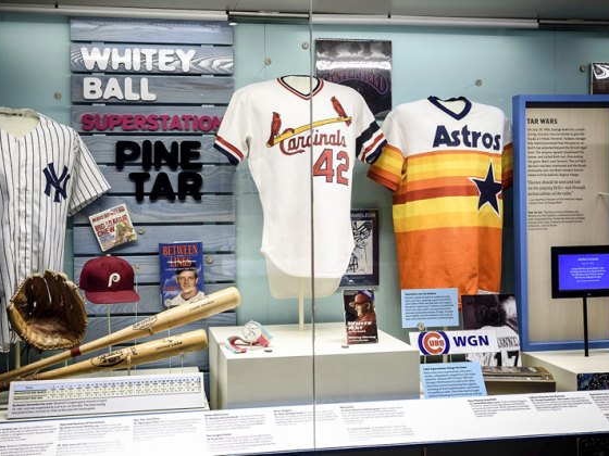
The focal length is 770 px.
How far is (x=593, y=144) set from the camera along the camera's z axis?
2.45 m

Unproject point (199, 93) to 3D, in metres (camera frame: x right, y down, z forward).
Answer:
(-0.28, -0.36, 2.03)

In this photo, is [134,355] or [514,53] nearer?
[134,355]

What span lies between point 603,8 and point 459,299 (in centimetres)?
101

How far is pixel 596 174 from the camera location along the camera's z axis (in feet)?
7.99

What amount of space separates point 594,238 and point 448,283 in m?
0.48

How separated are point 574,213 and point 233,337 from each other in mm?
1158

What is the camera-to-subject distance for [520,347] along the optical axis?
2.45 m

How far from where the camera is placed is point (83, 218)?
192 centimetres

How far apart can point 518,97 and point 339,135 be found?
0.62 meters

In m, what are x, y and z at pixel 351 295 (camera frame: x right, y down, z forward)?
(0.14, 0.20, 2.29)

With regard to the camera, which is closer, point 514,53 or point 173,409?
point 173,409

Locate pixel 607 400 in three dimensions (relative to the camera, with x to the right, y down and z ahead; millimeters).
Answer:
(922, 525, 2342)

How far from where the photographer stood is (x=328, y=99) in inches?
88.9

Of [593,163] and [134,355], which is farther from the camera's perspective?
[593,163]

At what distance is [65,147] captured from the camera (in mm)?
1924

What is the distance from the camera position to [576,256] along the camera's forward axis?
243 centimetres

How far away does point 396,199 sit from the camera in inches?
95.2

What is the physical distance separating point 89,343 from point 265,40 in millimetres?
933

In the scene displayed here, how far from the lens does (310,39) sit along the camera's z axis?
2.18 m

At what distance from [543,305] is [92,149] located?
148 centimetres
